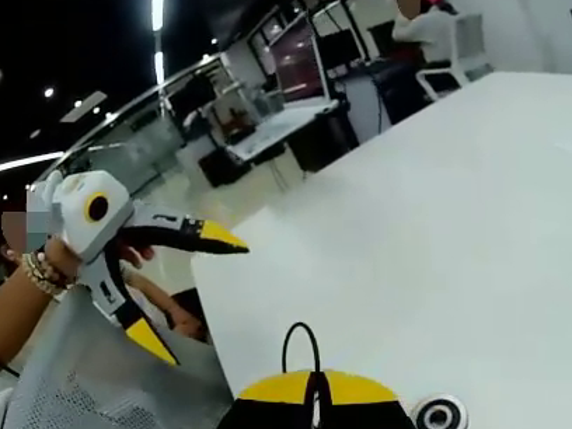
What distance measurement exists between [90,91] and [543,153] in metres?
4.903

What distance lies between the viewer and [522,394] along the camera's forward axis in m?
0.132

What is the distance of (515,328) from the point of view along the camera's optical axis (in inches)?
7.00

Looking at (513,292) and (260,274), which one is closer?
(513,292)

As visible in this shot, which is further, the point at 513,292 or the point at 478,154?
the point at 478,154

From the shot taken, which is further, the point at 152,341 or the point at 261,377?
the point at 261,377

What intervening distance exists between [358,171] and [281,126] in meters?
0.278

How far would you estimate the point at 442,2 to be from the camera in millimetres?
1609

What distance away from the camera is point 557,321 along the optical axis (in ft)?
0.509

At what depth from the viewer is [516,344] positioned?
0.166 metres

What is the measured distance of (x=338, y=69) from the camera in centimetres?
248.3

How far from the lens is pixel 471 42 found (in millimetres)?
1349

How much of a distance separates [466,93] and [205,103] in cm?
315.9

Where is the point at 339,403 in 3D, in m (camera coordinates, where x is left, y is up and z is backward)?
(-0.015, -0.055, -0.073)

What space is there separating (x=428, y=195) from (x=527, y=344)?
0.880ft

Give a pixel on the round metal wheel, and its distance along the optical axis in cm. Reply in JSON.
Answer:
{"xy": [436, 417], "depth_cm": 14.5}

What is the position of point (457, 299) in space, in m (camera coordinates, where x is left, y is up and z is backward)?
(-0.159, -0.080, -0.236)

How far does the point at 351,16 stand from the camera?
327.0 centimetres

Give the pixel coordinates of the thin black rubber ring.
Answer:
[300,324]
